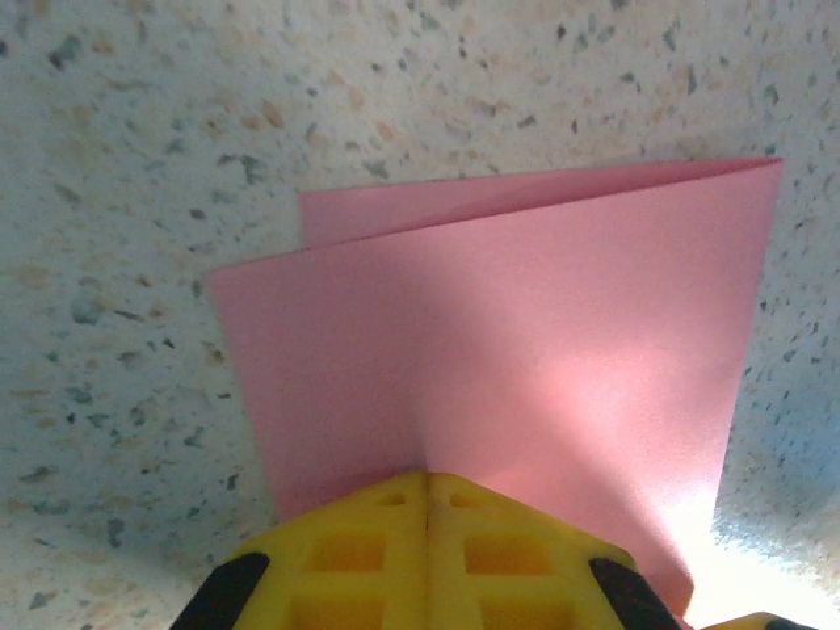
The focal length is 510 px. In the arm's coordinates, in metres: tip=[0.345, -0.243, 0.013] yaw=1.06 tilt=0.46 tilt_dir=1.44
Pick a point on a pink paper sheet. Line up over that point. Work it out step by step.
Pink paper sheet: pixel (534, 340)
Spot straight below the gripper: (423, 496)
Error right in the picture ≈ 0.022 m
Error up in the picture ≈ 0.028 m
Picture right, in the arm's axes = (cos(yaw), sin(yaw)) = (cos(1.06), sin(1.06)) = (0.489, 0.872)
Picture up, in the arm's axes = (-sin(yaw), cos(yaw)) = (-0.872, 0.489)
Move = error right × picture right + error up × picture up = 0.022 × (0.489, 0.872) + 0.028 × (-0.872, 0.489) = (-0.014, 0.033) m
Target = tip + move = (0.345, -0.243) + (-0.014, 0.033) = (0.331, -0.210) m
Distance to move = √((-0.014)² + 0.033²) = 0.036 m
Lined up to begin with (within 0.02 m)? 0.036 ≥ 0.02, so no
